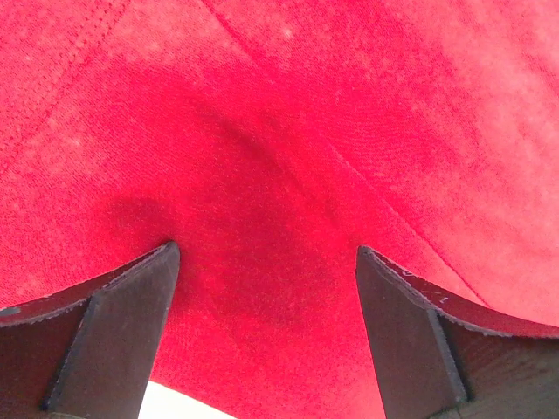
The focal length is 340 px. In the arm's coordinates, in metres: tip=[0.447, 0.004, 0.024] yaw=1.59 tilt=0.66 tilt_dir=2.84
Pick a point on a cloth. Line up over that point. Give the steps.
Cloth: pixel (274, 135)
Spot straight below the gripper: (260, 243)
Offset right in the image ≈ 0.006 m
Offset up in the image ≈ 0.049 m
Image right, in the arm's axes = (cos(yaw), sin(yaw)) = (cos(1.59), sin(1.59)) = (-0.019, 1.000)
Image up, in the arm's axes = (-sin(yaw), cos(yaw)) = (-1.000, -0.019)
Move = offset right × image right + offset up × image up = 0.006 × (-0.019, 1.000) + 0.049 × (-1.000, -0.019) = (-0.049, 0.005) m
Target = tip + move = (0.447, 0.004) + (-0.049, 0.005) = (0.398, 0.009) m
Length of the move = √((-0.049)² + 0.005²) = 0.049 m
Already lined up (within 0.02 m)? 0.049 ≥ 0.02, so no
